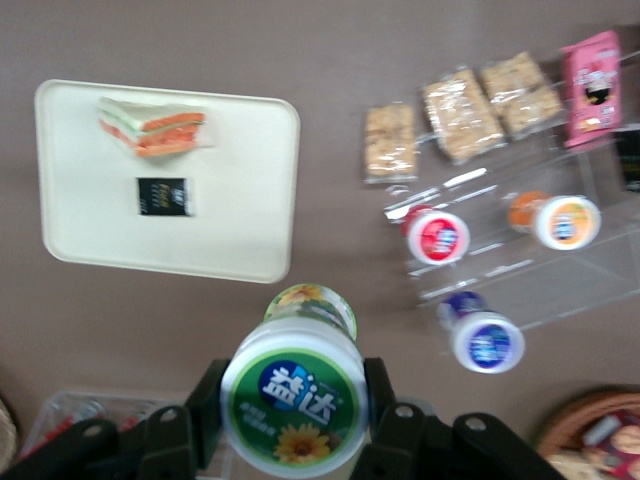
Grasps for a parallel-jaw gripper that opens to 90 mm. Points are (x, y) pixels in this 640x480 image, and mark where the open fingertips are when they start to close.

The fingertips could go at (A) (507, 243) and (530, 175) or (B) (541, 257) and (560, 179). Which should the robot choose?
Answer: B

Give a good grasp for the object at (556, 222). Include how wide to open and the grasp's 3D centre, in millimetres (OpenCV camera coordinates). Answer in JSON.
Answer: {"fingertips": [[540, 252], [567, 185]], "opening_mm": 75, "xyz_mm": [245, -22, 409]}

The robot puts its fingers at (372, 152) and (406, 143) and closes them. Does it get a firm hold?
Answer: No

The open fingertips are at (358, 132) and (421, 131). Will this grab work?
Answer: Yes

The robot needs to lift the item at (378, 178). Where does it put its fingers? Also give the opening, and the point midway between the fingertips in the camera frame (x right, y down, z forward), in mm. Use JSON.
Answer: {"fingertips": [[358, 142], [421, 142]], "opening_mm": 83, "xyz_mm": [87, -131, 513]}

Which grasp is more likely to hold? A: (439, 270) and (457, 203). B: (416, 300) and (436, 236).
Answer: A

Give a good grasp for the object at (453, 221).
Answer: [[407, 260], [456, 206]]

